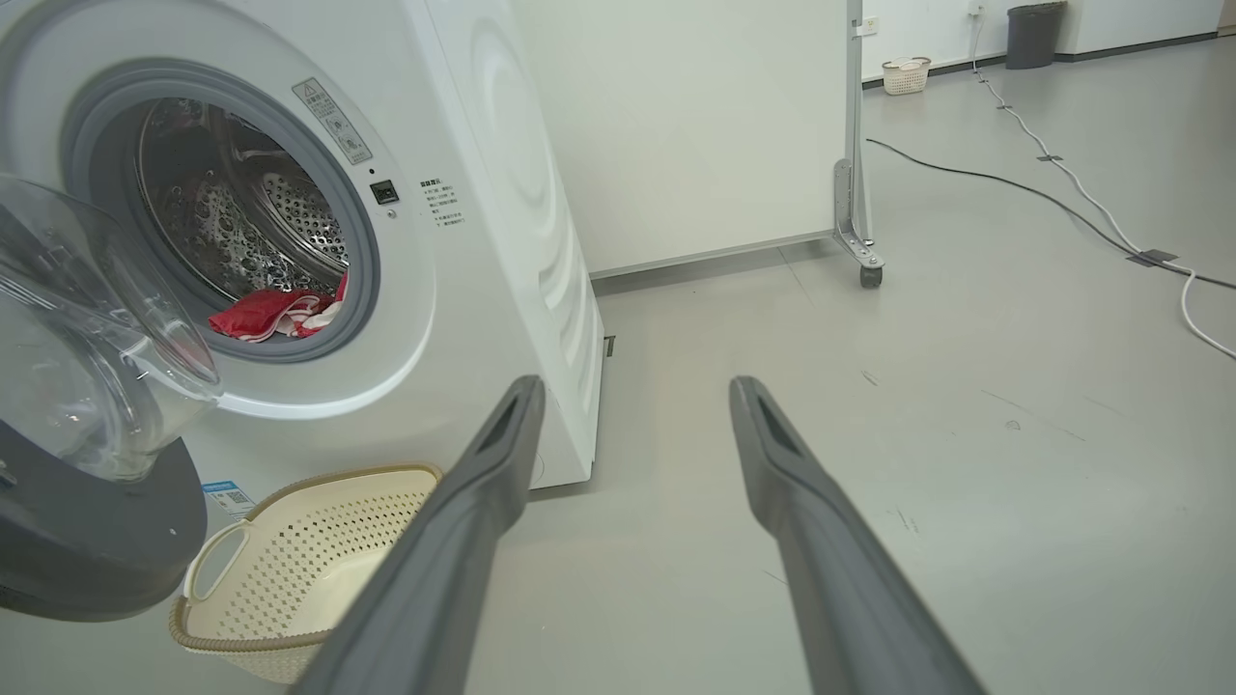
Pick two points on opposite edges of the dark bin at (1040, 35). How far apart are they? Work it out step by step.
Physical size ≈ 22.4 cm
Edge pixels: (1008, 35), (1058, 36)
Apparent size = √((1058 − 1008)² + (36 − 35)²) = 50 px
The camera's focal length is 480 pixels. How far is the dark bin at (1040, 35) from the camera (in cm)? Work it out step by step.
Depth = focal length × physical size / apparent size = 480 × 22.4 / 50 = 215.0 cm
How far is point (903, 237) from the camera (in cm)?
110.5
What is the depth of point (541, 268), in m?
0.60
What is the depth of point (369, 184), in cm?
44.3
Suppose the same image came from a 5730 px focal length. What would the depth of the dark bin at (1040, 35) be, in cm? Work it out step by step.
Depth = focal length × physical size / apparent size = 5730 × 22.4 / 50 = 2567.0 cm
